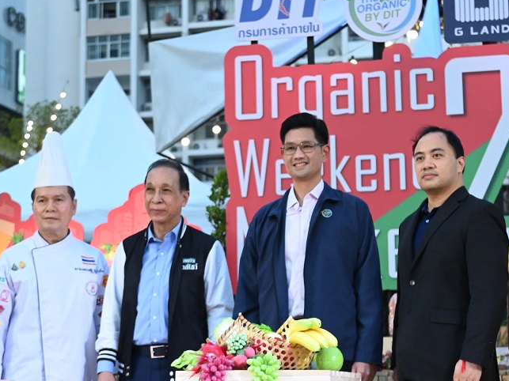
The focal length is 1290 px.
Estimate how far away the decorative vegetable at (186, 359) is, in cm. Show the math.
Opposite edges: (177, 369), (199, 350)
Actual span ≈ 9.4 cm
Apparent span = √((199 − 177)² + (369 − 350)²) = 29 px
Depth = focal length × actual span ÷ apparent span = 1290 × 9.4 ÷ 29 = 418.1 cm
